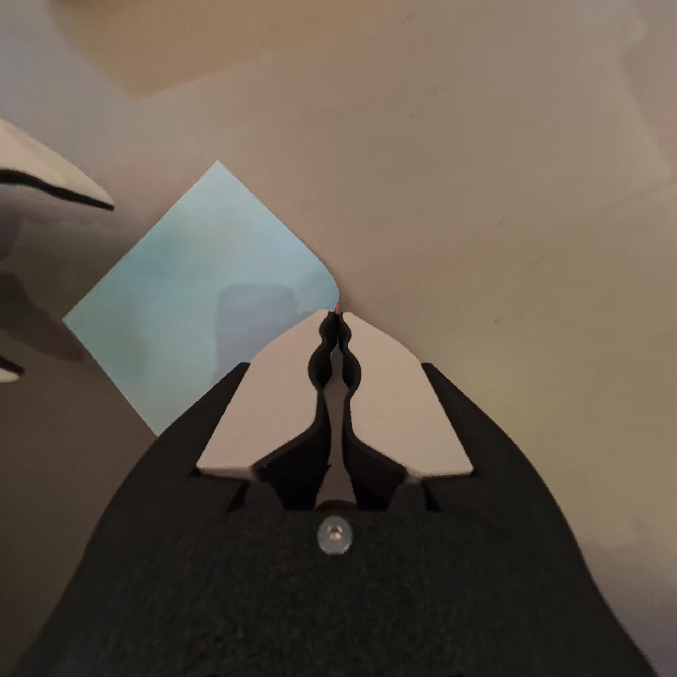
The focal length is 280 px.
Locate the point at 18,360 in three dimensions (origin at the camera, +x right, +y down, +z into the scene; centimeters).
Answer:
(-22.4, 1.5, 19.8)

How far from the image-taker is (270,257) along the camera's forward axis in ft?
0.60

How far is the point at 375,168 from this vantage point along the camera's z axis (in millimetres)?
177

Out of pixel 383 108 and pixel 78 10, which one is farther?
pixel 78 10

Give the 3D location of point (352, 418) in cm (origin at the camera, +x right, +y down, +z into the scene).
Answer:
(0.4, 2.1, 7.5)

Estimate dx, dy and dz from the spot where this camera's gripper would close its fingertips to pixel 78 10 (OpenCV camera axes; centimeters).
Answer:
(-19.1, -23.1, 6.7)

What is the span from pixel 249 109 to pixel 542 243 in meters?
0.20

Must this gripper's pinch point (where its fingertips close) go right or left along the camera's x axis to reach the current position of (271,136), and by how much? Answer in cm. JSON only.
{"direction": "left", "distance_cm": 4.3}

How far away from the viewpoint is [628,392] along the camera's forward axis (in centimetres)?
15.3

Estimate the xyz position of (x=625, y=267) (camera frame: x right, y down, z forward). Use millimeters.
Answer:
(159, -39, 157)

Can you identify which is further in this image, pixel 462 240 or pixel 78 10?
pixel 78 10

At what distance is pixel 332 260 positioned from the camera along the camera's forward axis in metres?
0.18

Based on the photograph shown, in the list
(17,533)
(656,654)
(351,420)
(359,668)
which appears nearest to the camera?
(359,668)

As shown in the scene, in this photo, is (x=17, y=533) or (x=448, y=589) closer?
(x=448, y=589)

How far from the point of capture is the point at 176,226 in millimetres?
191

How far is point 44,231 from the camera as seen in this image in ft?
0.66

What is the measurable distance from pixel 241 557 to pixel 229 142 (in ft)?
0.74

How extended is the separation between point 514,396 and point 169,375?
0.21m

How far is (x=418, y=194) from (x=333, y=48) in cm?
11.4

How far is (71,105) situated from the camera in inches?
8.09

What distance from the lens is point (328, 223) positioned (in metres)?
0.18

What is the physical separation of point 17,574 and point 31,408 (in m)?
0.11

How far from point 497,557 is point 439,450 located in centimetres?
2.3

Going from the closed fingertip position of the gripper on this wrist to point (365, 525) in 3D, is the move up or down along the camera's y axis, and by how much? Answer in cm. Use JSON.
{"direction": "down", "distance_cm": 4.4}

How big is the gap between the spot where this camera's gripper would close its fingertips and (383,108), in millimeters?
142

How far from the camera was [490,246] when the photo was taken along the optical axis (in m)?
0.17

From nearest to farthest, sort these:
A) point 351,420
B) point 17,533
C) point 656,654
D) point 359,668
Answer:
point 359,668 < point 351,420 < point 656,654 < point 17,533
